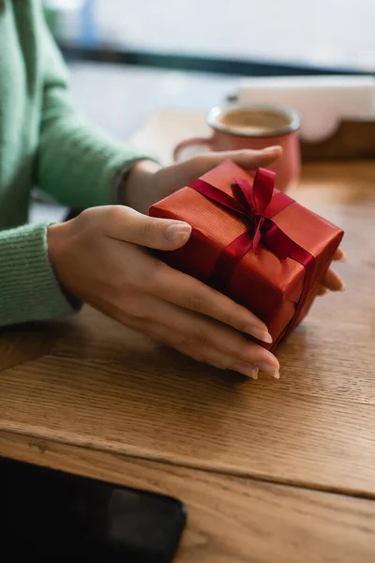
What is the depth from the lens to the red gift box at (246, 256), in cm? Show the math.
Edge pixels: (155, 202), (301, 321)
True span across the view ≈ 15.7 cm
Span in pixels = sqrt((301 - 155)^2 + (321 - 202)^2) = 188 px
Focal length ≈ 560 px
Distance = focal length * true span / span in pixels = 560 * 15.7 / 188 = 46.8 cm
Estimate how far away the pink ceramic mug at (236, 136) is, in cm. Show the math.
Edge pixels: (178, 144), (297, 179)
True span across the view ≈ 16.9 cm
Span in pixels = sqrt((297 - 178)^2 + (179 - 144)^2) = 124 px
Distance = focal length * true span / span in pixels = 560 * 16.9 / 124 = 76.3 cm
